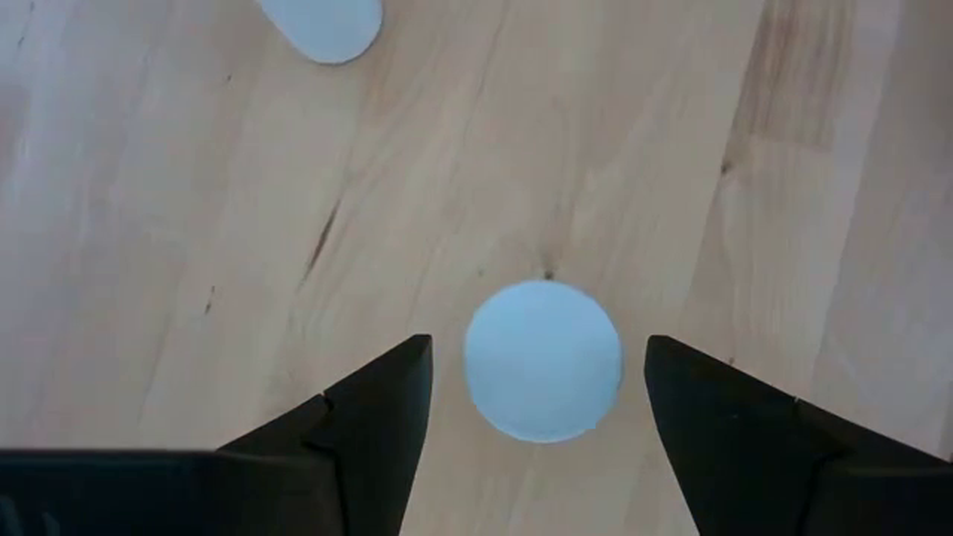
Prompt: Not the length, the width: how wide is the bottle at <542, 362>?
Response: about 1.3 inches

